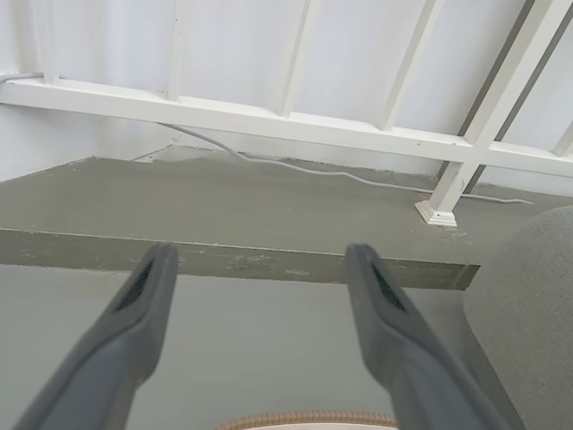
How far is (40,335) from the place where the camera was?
0.555 m

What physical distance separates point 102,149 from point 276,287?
1.487 ft

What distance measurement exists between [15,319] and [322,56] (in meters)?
0.766

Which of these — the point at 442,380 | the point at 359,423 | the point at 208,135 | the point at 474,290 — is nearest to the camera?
the point at 442,380

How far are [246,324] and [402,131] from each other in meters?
0.451

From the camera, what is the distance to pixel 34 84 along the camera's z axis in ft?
2.002

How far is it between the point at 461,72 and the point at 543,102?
0.678 feet

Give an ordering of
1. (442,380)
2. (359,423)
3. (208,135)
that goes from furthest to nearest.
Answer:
1. (208,135)
2. (359,423)
3. (442,380)

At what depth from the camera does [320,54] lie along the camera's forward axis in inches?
35.94

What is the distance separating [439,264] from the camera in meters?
0.813

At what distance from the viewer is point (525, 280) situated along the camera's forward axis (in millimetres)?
566

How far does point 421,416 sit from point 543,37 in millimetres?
836

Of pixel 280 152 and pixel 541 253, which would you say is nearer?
pixel 541 253

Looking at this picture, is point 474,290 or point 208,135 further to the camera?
point 208,135

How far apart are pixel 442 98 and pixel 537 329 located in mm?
639

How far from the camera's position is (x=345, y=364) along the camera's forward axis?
655mm

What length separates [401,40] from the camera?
0.925 m

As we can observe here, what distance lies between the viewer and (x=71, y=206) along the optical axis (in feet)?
2.237

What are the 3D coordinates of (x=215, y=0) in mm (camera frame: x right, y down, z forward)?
(-139, -418, 815)

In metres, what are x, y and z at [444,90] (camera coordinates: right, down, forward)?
(0.358, -0.287, 1.006)

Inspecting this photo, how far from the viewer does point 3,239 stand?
609 mm

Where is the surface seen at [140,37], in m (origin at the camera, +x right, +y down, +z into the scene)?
(-0.276, -0.337, 0.779)

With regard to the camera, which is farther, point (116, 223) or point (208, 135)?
point (208, 135)
